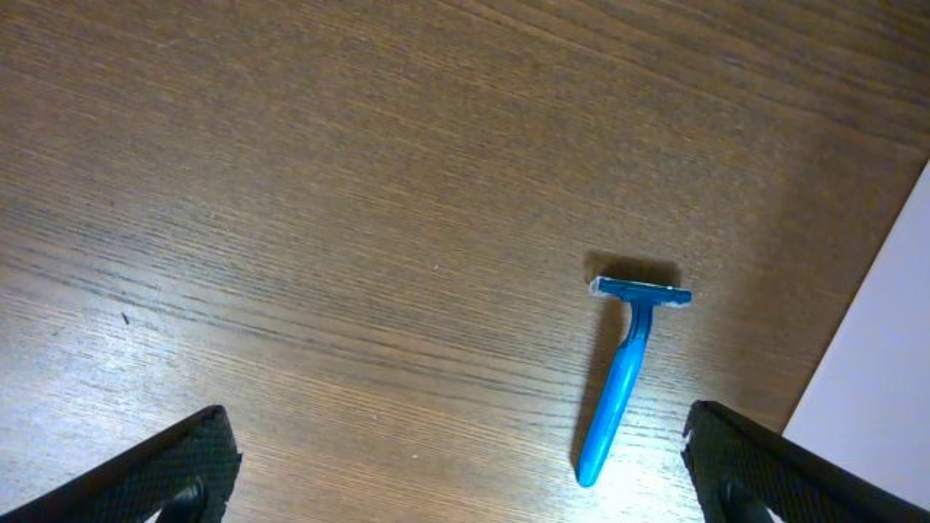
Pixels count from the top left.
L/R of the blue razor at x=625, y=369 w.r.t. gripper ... right
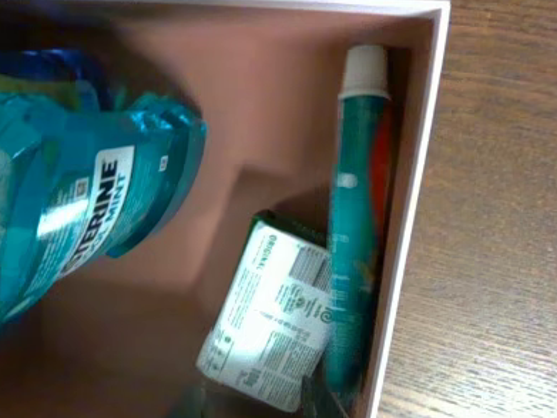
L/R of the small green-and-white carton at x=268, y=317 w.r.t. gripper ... right
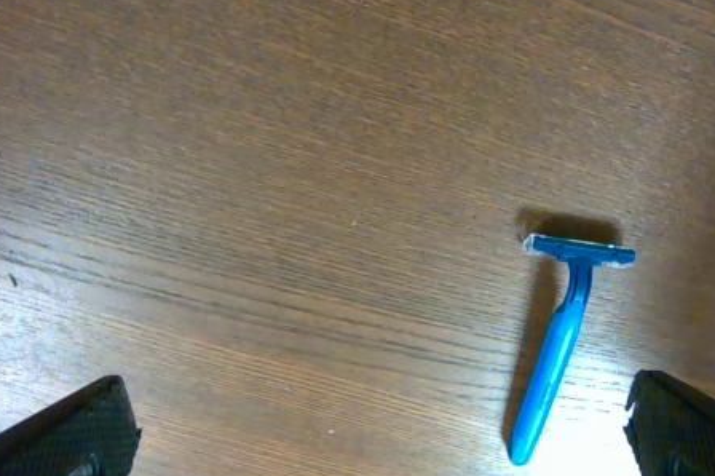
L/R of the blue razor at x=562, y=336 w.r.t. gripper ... right
